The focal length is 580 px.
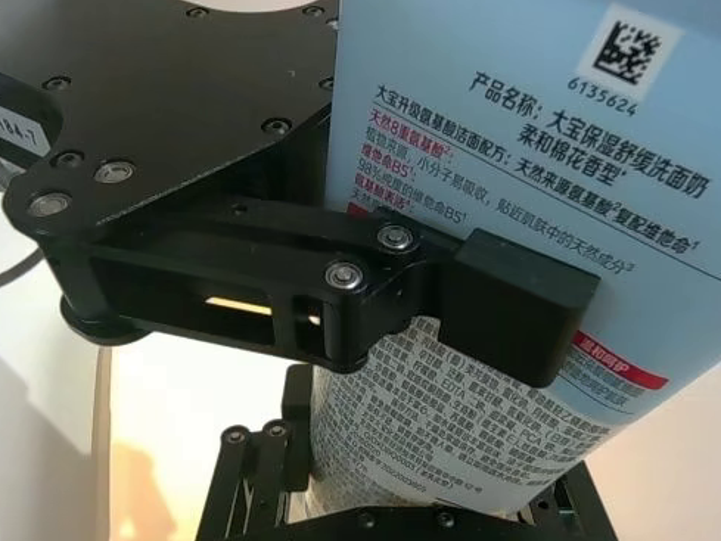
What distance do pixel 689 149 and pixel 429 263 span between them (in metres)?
0.034

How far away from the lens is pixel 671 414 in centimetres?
39.7

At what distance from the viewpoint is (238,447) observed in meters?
0.145

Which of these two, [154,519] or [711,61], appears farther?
[154,519]

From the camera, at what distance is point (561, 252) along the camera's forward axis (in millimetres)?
77

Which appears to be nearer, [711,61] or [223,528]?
[711,61]

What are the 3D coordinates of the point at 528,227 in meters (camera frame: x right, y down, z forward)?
(0.022, -0.006, 0.077)

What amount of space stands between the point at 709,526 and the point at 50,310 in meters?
0.466

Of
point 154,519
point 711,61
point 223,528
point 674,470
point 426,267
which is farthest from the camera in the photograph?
point 674,470

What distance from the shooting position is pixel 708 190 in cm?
6.4

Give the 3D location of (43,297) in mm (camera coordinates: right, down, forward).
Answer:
(-228, 19, 414)

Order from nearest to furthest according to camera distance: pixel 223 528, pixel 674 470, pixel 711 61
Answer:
1. pixel 711 61
2. pixel 223 528
3. pixel 674 470

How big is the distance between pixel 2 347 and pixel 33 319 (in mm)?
27

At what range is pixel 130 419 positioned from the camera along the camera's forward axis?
1.284ft

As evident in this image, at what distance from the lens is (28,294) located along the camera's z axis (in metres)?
0.411

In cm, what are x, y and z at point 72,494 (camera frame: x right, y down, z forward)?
(-17.5, 13.6, 34.8)

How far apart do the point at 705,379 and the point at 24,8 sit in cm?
42.1

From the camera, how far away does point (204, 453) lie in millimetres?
397

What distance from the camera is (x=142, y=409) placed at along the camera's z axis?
1.308 feet

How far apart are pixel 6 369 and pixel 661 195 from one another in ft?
1.360

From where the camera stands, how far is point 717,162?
0.203ft

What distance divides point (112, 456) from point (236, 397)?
94 millimetres
